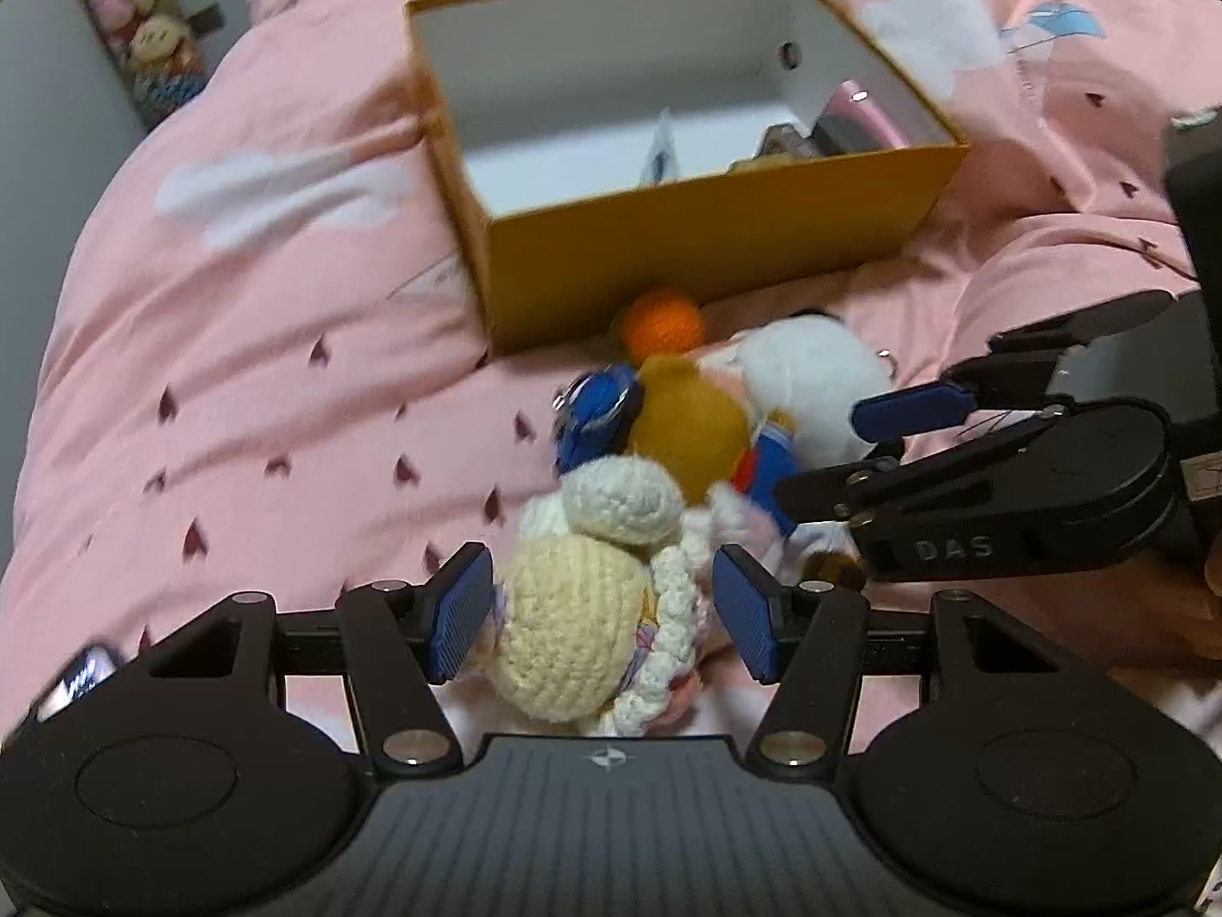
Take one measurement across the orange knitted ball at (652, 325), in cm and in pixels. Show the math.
Real span ≈ 4.2 cm
Edge pixels: (621, 334), (701, 313)
Apparent span = √((701 - 621)² + (334 - 313)²) = 83 px
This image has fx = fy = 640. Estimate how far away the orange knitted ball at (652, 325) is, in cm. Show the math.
Distance = focal length · real span / apparent span = 640 · 4.2 / 83 = 32.4 cm
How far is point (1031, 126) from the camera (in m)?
0.308
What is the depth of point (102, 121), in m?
1.280
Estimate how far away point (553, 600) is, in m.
0.144
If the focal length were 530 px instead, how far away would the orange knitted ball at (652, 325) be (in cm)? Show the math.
Distance = focal length · real span / apparent span = 530 · 4.2 / 83 = 26.8 cm
